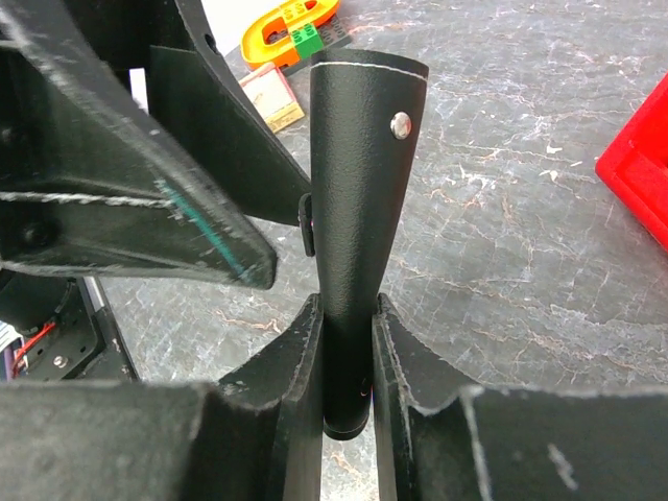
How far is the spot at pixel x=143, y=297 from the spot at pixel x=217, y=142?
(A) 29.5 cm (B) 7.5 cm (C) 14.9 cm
A
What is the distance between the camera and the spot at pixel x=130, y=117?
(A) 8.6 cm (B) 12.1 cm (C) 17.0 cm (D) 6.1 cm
B
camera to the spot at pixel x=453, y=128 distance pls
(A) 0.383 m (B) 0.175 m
A
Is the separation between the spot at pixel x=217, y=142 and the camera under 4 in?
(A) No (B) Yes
A
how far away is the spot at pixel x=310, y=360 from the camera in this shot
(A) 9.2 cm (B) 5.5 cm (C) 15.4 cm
A
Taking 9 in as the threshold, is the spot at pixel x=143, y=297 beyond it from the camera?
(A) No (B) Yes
B
